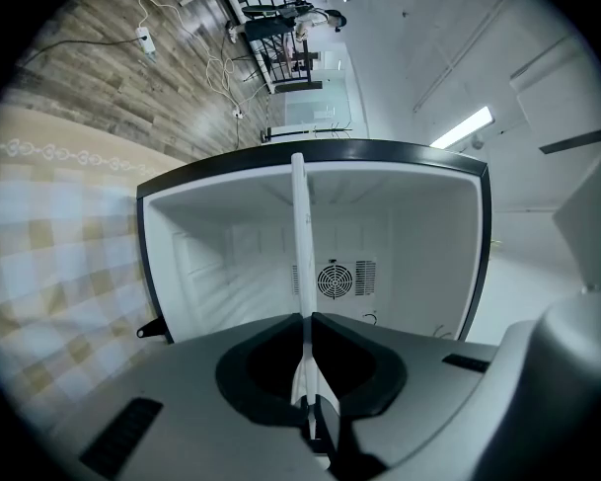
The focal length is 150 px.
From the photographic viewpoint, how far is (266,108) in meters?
2.69

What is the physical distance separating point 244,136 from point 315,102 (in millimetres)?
2143

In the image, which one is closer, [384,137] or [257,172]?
[257,172]

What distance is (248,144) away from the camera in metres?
2.10

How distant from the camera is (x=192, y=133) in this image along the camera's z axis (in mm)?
1023

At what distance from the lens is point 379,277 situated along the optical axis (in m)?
0.25

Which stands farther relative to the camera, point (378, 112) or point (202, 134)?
point (378, 112)

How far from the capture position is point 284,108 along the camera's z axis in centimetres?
283.9

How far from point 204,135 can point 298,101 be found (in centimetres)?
289.7

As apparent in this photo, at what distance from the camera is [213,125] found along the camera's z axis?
50.16 inches

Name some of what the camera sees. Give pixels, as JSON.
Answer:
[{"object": "checked rug", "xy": [56, 242]}, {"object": "shelf", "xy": [300, 250]}, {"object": "round fan grille", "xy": [334, 280]}]

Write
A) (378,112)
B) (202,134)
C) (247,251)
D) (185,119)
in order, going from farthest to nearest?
(378,112)
(202,134)
(185,119)
(247,251)

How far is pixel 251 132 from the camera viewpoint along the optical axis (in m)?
2.15

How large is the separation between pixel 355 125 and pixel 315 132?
2.964ft

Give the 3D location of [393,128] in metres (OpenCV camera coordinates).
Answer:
(1.981, -2.398, 2.412)

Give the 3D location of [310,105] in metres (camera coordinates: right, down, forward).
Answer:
(0.211, -3.134, 2.721)

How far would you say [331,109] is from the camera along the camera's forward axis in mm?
2638

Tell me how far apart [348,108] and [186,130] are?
328.9cm
